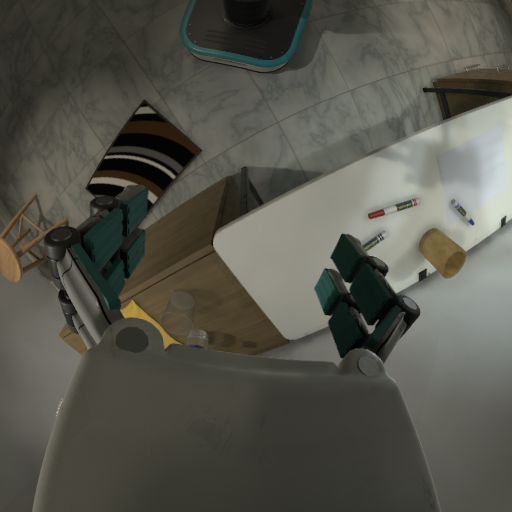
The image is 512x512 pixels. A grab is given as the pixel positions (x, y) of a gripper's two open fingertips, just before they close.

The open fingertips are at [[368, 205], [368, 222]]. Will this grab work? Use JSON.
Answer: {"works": false, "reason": "off_balance"}

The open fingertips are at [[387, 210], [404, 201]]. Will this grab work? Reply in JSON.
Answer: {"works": false, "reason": "too_narrow"}

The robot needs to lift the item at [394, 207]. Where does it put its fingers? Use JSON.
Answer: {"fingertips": [[385, 197], [400, 215]]}

